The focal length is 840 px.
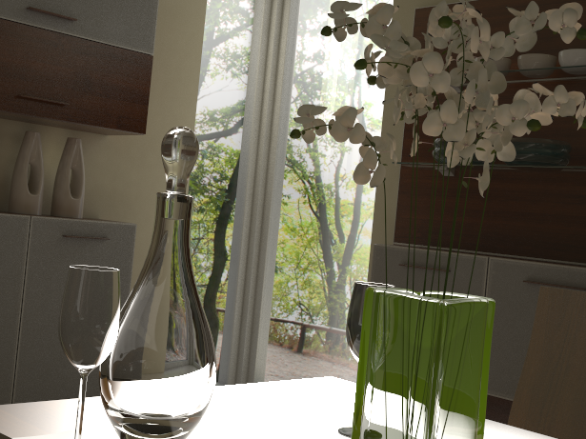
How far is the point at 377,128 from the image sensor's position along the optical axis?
185 inches

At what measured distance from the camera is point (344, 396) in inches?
63.2

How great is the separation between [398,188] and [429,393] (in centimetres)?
348

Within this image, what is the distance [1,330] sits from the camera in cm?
364

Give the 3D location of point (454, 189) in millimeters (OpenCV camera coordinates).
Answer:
(781, -144, 4144)

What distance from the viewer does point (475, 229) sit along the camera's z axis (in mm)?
4050

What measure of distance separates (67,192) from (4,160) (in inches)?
13.4

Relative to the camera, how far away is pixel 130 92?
403 centimetres

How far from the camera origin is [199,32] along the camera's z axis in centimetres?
474

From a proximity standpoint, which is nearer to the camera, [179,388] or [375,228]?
[179,388]

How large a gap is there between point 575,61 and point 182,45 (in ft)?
6.97

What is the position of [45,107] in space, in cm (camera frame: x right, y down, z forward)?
(-111, -50, 371)

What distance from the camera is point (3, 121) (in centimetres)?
393

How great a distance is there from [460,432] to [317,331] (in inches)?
156

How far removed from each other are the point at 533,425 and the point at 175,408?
104 cm

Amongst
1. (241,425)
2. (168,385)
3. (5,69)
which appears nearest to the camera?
(168,385)

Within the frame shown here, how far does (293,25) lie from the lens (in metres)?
5.21

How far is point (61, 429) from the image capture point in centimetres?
117

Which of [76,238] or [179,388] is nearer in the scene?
[179,388]

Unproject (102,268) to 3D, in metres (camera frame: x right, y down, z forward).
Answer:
(-0.24, 0.06, 1.07)

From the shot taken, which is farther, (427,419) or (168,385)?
(168,385)

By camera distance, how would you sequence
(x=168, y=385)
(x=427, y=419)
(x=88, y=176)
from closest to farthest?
1. (x=427, y=419)
2. (x=168, y=385)
3. (x=88, y=176)

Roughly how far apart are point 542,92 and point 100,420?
76 cm
